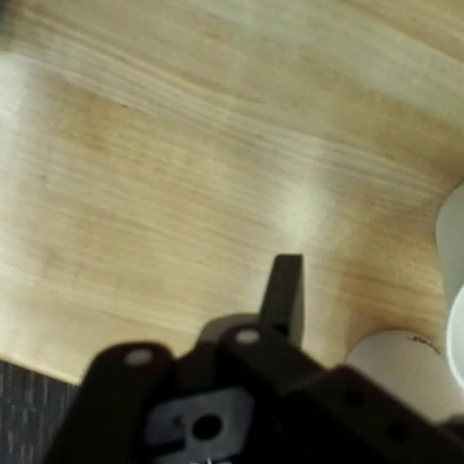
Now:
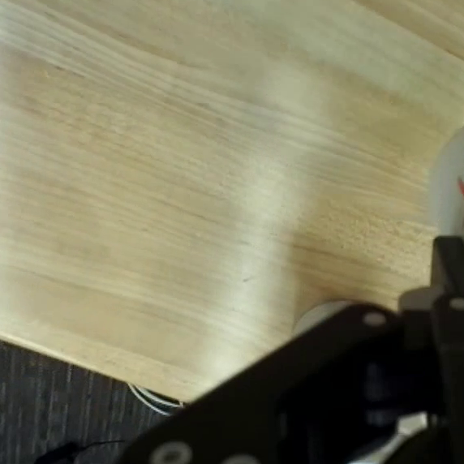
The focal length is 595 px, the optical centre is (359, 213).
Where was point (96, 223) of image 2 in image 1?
[155, 256]
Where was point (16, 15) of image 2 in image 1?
[88, 58]
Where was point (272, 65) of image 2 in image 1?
[326, 96]
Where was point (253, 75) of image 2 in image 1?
[307, 106]
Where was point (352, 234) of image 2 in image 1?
[403, 260]
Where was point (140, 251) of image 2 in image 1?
[196, 283]
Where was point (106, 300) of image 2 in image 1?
[162, 334]
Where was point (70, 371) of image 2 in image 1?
hidden
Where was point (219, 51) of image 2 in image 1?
[275, 85]
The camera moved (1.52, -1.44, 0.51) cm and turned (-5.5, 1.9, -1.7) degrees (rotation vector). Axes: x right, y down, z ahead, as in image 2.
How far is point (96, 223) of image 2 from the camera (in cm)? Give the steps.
Same point in image 1: (155, 256)
Lens distortion: small
Corrected for the turn = (155, 256) rotated by (5.5, -1.9, 1.7) degrees = (133, 193)
Disparity in x = 133 − 96 = 37 px
Pixels from centre = 133 − 359 = -226 px
Depth = (focal length × move right − pixels from centre × move ahead) / disparity = (595 × 1.52 − (-226) × 0.51) / 37 = (904.4 − (-115.26)) / 37 = 1019.66 / 37 = 27.6 cm
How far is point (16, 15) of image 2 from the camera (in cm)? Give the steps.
Same point in image 1: (88, 58)
Lens distortion: small
Corrected for the turn = (88, 58) rotated by (5.5, -1.9, 1.7) degrees = (61, -17)
Disparity in x = 61 − 16 = 45 px
Pixels from centre = 61 − 359 = -298 px
Depth = (focal length × move right − pixels from centre × move ahead) / disparity = (595 × 1.52 − (-298) × 0.51) / 45 = (904.4 − (-151.98)) / 45 = 1056.38 / 45 = 23.5 cm
